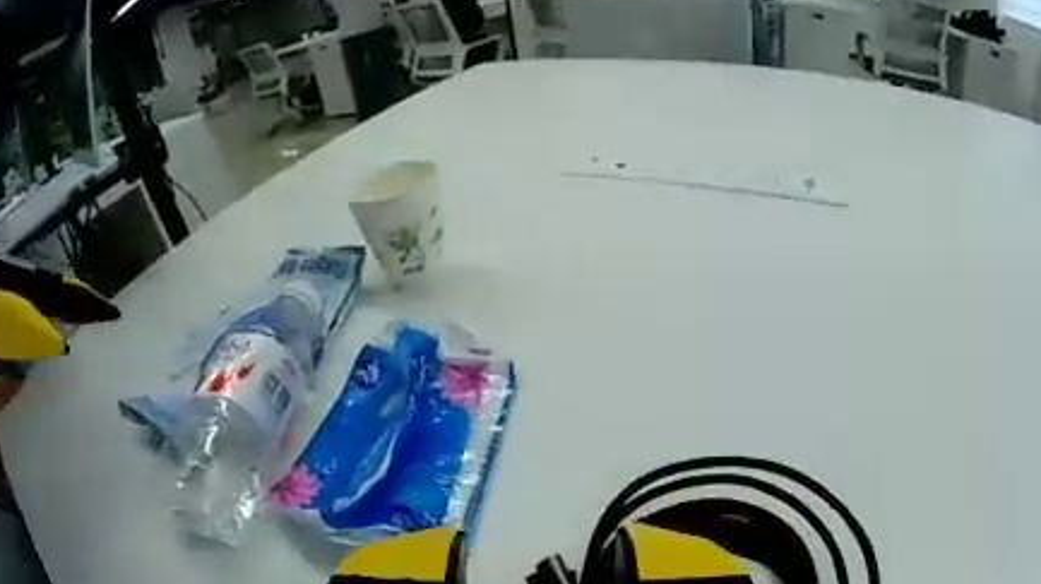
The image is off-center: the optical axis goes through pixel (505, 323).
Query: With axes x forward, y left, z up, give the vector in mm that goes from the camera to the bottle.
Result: (244, 147, -40)
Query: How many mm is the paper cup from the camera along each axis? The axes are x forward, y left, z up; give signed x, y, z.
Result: (339, 88, 61)
